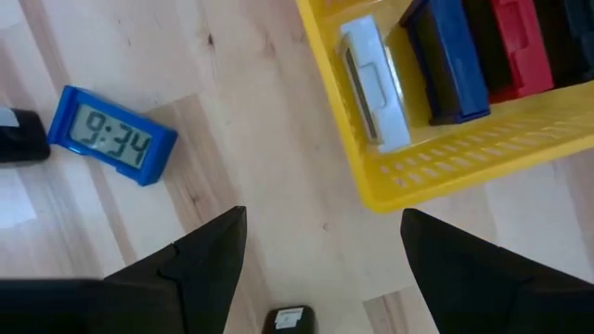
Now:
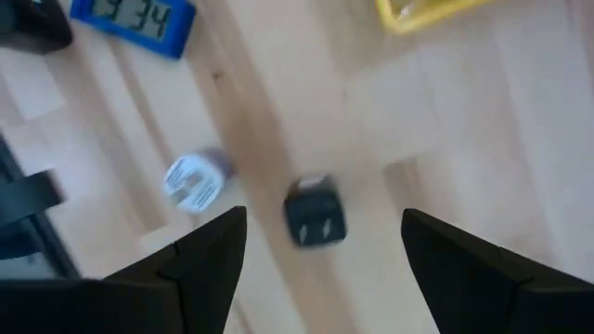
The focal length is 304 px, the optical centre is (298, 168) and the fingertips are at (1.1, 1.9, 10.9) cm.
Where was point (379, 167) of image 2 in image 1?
[361, 299]
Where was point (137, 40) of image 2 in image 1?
[115, 164]
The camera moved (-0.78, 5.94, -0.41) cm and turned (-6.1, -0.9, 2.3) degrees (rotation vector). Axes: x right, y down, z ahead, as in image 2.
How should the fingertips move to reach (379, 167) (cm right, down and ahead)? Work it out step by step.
In image 1: (361, 299)
Lens distortion: small
Without the rotation = (361, 299) rotated by (6.1, 0.9, -2.3) degrees = (368, 260)
Shift in y = 260 - 167 = 93 px
Pixels from centre = 260 - 168 = 92 px
Depth = (focal length * move down - pixels from centre * move ahead) / shift = (304 * 5.94 - 92 * (-0.41)) / 93 = (1805.76 - (-37.72)) / 93 = 1843.48 / 93 = 19.8 cm
Right of the camera = (x - centre x) * depth / focal length = (379 - 298) * 19.8 / 304 = 5.3 cm
Down from the camera = (y - centre y) * depth / focal length = (167 - 168) * 19.8 / 304 = -0.1 cm
Offset = (right, down, depth) - fingertips = (5.3, -0.1, 19.8) - (1.1, 1.9, 10.9) = (4.2, -2.0, 8.9) cm
Would the fingertips close on that exact spot? no
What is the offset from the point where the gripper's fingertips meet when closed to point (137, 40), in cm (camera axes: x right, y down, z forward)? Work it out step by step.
In image 1: (115, 164)
Lens distortion: small
Without the rotation = (115, 164) rotated by (6.1, 0.9, -2.3) degrees = (120, 139)
Shift in y = 139 - 40 = 99 px
Pixels from centre = 139 - 168 = -29 px
Depth = (focal length * move down - pixels from centre * move ahead) / shift = (304 * 5.94 - (-29) * (-0.41)) / 99 = (1805.76 - 11.89) / 99 = 1793.87 / 99 = 18.1 cm
Right of the camera = (x - centre x) * depth / focal length = (137 - 298) * 18.1 / 304 = -9.6 cm
Down from the camera = (y - centre y) * depth / focal length = (40 - 168) * 18.1 / 304 = -7.6 cm
Offset = (right, down, depth) - fingertips = (-9.6, -7.6, 18.1) - (1.1, 1.9, 10.9) = (-10.7, -9.5, 7.2) cm
Would the fingertips close on that exact spot? no
